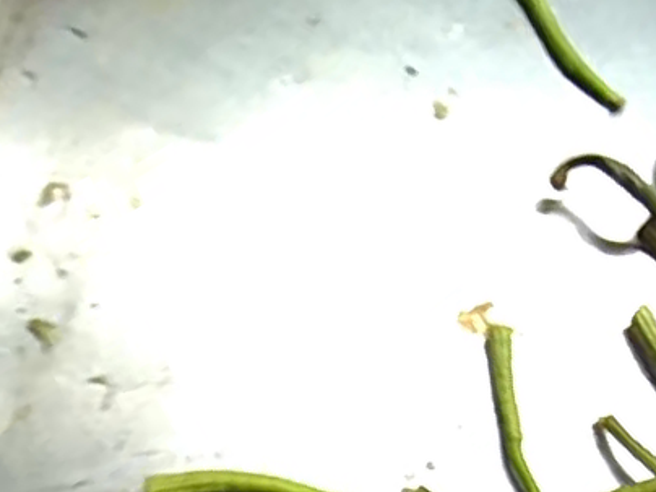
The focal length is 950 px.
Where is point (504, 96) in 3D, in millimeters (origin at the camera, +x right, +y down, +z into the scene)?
(69, -58, 374)

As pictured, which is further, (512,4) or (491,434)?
(512,4)

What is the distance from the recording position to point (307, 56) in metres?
0.38

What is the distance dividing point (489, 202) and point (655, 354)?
0.278 feet

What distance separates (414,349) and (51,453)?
0.12 meters

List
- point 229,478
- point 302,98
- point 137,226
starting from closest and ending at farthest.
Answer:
point 229,478
point 137,226
point 302,98

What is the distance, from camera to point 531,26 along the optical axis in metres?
0.39

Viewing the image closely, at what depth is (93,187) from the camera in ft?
1.11

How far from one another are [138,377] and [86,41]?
0.458ft

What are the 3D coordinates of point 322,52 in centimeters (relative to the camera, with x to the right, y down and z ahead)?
(-0.2, -7.4, 37.6)

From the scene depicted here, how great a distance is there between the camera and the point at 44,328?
0.31 meters

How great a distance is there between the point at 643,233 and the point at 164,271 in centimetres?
16.9

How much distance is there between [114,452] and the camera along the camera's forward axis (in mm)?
290

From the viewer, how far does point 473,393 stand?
1.014 feet

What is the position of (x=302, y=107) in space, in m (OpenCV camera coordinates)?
(-0.009, -0.052, 0.365)

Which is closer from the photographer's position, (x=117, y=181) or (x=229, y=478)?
(x=229, y=478)

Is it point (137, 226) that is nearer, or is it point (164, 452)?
point (164, 452)

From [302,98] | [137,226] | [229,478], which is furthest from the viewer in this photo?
[302,98]

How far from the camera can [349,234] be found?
0.34 m

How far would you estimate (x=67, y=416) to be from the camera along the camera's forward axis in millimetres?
295

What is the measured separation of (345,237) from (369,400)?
6.2 centimetres

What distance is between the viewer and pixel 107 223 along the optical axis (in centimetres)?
33.3

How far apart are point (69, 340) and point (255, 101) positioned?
0.376ft
